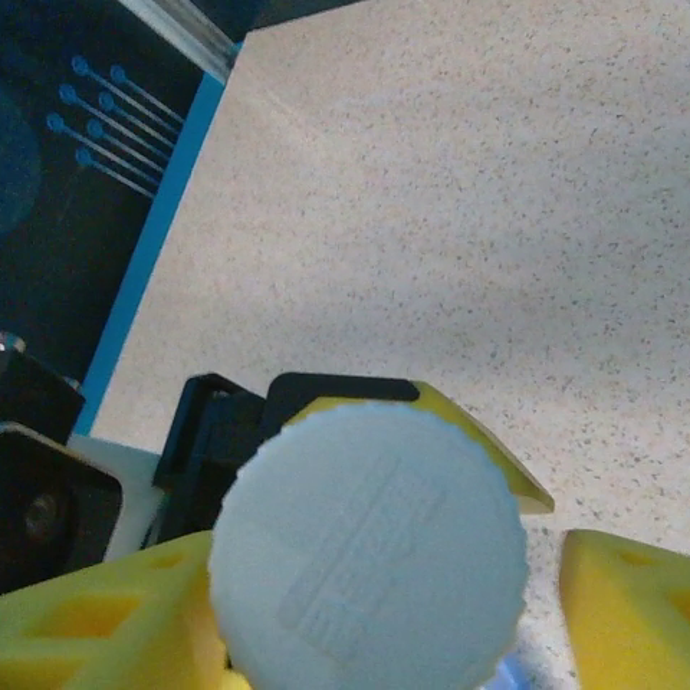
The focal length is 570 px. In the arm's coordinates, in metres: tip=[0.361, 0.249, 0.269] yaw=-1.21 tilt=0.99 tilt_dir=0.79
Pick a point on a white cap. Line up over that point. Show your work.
White cap: at (368, 564)
Going straight down, the gripper lands at: (397, 559)
Error right in the picture ≈ 0.012 m, after correcting for the viewing angle (in raw pixels, the point is left of the landing spot)
Error up in the picture ≈ -0.001 m
Picture right, in the arm's axes = (cos(yaw), sin(yaw)) = (cos(-1.21), sin(-1.21)) = (0.353, -0.936)
Picture up, in the arm's axes = (-sin(yaw), cos(yaw)) = (0.936, 0.353)
Move = error right · picture right + error up · picture up = 0.012 · (0.353, -0.936) + (-0.001) · (0.936, 0.353) = (0.003, -0.012) m
Goal = tip + move = (0.361, 0.249) + (0.003, -0.012) = (0.364, 0.237) m
Length of the move = √(0.003² + (-0.012)²) = 0.012 m
Lined up before moving (within 0.02 m)? 0.012 < 0.02, so yes
